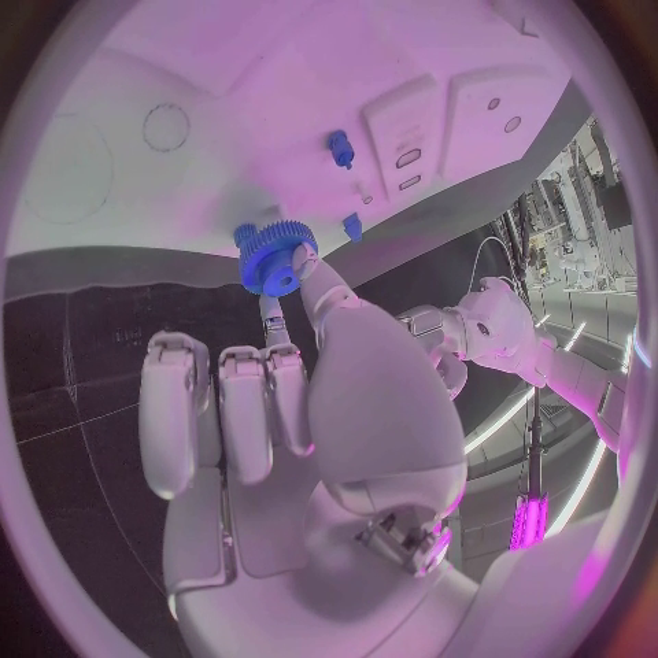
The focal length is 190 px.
Which of the point at (432, 188) and the point at (202, 178) is at the front, depth-wise? Reply in plain English.
Answer:
the point at (202, 178)
For this image, is the camera closer to the point at (328, 124) or not, when compared with the point at (254, 218)? Return a boolean.
Answer:
True
Please determine whether the point at (263, 137) is closer to the camera than the point at (170, 229). Return a boolean.
Answer:
True
I want to know how far the point at (432, 188) is from the point at (170, 229). Reply in plain English.
Answer:
Roughly 28.2 cm.
Guess how far the point at (221, 313) is from the lens. Reply in plain English.
Answer:
Somewhere near 71.4 cm.
What is the Euclidean distance between the point at (263, 137) and the point at (221, 313)? Reply in plain English.
Answer:
Roughly 74.5 cm in a straight line.
